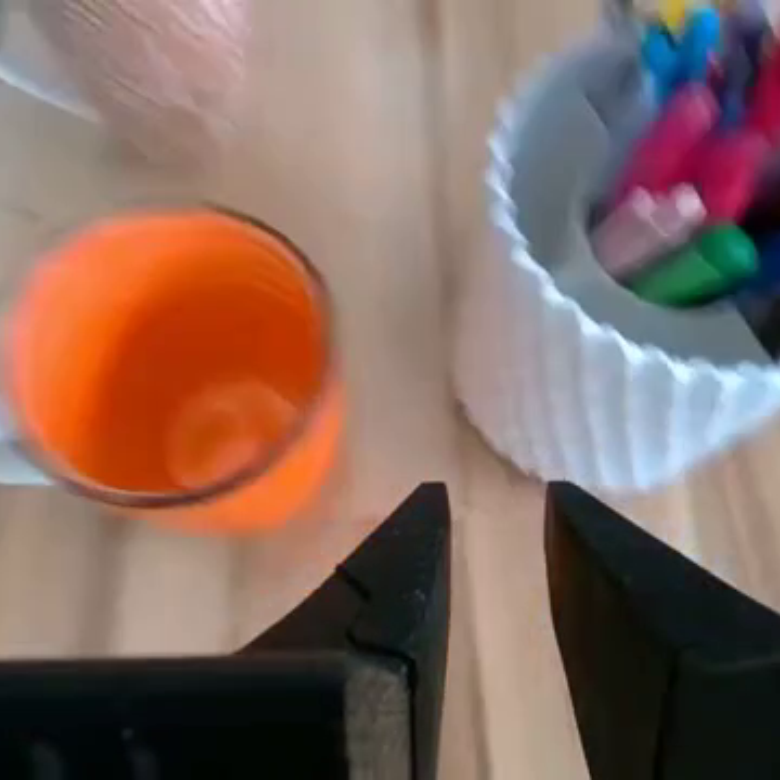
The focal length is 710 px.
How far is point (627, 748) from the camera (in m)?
0.07
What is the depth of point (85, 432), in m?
0.21
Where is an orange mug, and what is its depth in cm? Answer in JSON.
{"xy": [161, 404], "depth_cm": 26.3}
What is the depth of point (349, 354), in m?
0.30
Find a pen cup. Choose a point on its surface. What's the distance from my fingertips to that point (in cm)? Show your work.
Where the fingertips would meet: at (506, 511), depth ~ 10.9 cm
Pen cup: at (614, 386), depth ~ 18.6 cm
Forward = object depth - fingertip depth = 18.6 - 10.9 = 7.7 cm
Right of the fingertips ~ 3.6 cm
Down from the fingertips ~ -2.0 cm
Total distance = sqrt(forward**2 + right**2 + down**2) = sqrt(7.7**2 + 3.6**2 + (-2.0)**2) = 8.7 cm
